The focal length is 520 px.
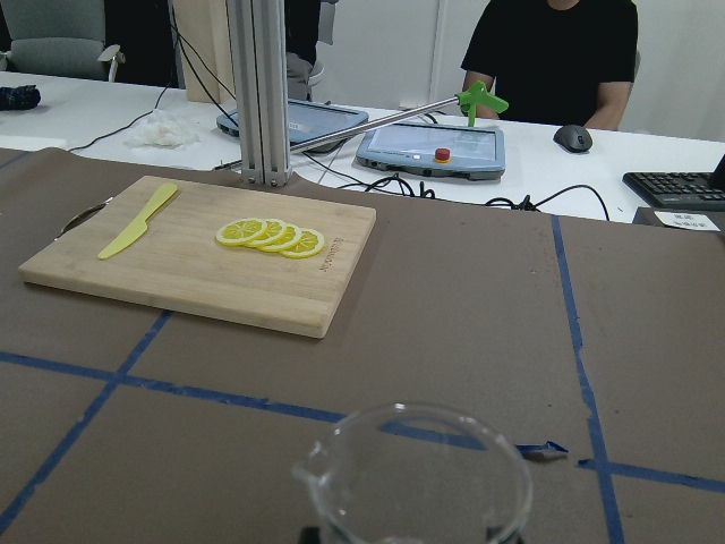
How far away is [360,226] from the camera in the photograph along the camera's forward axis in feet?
2.07

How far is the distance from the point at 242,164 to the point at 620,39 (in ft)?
4.21

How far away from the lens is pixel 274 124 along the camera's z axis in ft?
2.24

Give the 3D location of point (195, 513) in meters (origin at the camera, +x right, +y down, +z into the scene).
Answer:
(-0.112, 0.163, 0.350)

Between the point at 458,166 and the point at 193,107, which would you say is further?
the point at 193,107

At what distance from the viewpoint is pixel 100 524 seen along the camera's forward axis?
0.34 metres

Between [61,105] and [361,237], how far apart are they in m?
1.09

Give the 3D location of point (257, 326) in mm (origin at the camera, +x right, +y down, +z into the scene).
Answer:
(-102, 54, 503)

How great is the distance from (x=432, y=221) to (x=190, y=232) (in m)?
0.30

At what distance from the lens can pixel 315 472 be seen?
37.7 centimetres

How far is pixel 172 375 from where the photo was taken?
0.45 meters

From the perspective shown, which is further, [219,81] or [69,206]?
[219,81]

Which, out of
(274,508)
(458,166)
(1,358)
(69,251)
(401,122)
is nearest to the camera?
(274,508)

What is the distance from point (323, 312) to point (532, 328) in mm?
207

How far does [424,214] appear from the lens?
697 mm

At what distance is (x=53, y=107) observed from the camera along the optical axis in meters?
1.29

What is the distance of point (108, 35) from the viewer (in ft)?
8.02

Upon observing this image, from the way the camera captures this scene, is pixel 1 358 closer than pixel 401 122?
Yes

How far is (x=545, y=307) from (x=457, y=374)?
5.73 inches

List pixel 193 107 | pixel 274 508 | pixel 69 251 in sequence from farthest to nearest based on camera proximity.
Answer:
pixel 193 107 > pixel 69 251 > pixel 274 508

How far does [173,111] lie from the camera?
1295 mm

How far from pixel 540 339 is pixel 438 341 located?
9.9 cm

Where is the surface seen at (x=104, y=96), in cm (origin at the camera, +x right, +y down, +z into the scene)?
(-68.0, -45.5, 137.3)
